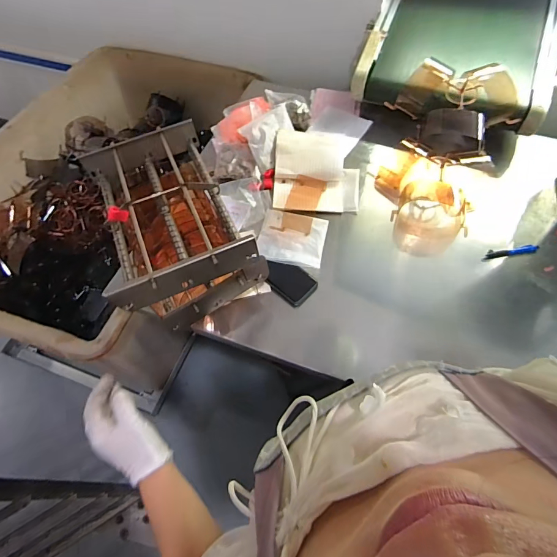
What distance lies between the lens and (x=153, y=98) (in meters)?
1.40

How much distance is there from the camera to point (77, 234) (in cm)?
112.8

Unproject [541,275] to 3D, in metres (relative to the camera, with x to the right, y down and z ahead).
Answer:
(0.567, -0.006, 0.767)

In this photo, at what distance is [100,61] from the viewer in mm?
1435

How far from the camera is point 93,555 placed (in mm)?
1161

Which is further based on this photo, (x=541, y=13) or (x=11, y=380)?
(x=11, y=380)

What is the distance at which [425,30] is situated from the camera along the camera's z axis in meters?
1.10

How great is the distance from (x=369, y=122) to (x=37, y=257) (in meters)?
1.15

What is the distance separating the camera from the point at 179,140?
679 mm

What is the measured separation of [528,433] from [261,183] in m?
0.79

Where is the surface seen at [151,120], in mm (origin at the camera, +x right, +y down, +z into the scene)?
(-498, -618, 1394)

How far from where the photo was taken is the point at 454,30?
1.08 metres

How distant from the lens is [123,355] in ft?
3.40

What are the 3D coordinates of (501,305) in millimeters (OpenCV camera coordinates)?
(470, 56, 750)

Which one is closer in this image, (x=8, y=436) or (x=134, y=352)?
(x=134, y=352)

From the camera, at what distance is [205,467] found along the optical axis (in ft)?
4.16

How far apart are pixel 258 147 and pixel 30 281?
89.5 cm

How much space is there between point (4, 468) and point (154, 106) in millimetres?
1582

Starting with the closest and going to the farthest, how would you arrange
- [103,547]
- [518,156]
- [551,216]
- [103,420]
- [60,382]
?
[103,420] < [551,216] < [518,156] < [103,547] < [60,382]

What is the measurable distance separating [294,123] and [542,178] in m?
0.69

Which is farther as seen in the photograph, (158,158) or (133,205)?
(158,158)

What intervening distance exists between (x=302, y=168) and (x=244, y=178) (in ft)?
0.49

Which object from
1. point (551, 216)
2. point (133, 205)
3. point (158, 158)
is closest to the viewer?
point (133, 205)
